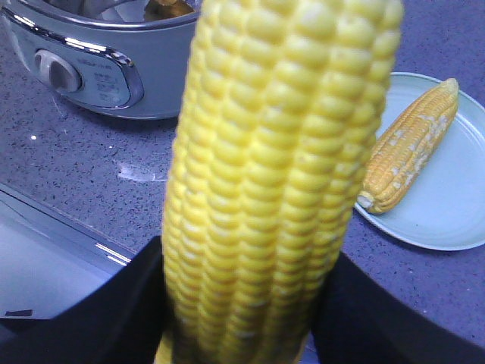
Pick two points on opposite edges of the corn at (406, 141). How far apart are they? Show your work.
Actual size ≈ 4.5 cm
Edges: (388, 129), (429, 157)
Size in pixels = √((429 - 388)² + (157 - 129)²) = 50 px
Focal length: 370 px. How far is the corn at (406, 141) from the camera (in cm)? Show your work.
Distance = focal length × actual size / size in pixels = 370 × 4.5 / 50 = 33.3 cm
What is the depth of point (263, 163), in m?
0.077
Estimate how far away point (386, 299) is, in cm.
8.2
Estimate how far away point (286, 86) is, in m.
0.070
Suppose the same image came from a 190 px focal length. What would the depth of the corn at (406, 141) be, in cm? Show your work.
Distance = focal length × actual size / size in pixels = 190 × 4.5 / 50 = 17.1 cm
